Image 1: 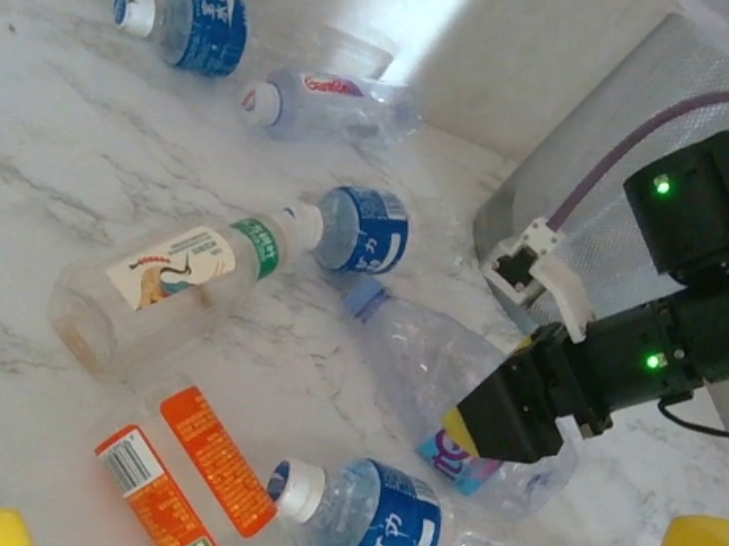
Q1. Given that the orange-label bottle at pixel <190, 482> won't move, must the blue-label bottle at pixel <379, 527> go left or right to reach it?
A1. left

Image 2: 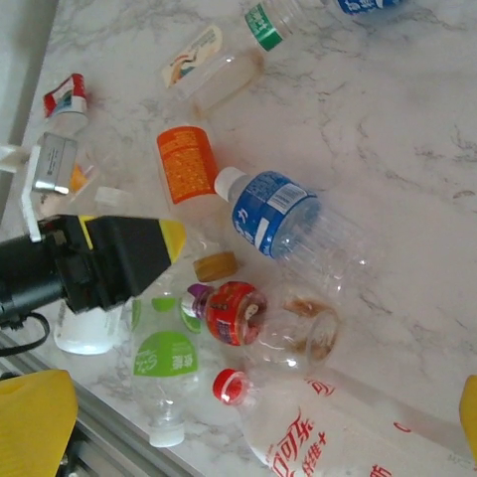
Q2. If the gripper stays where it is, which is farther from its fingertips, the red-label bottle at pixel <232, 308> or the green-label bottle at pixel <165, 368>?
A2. green-label bottle

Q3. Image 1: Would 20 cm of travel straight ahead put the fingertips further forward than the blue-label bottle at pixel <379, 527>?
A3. yes

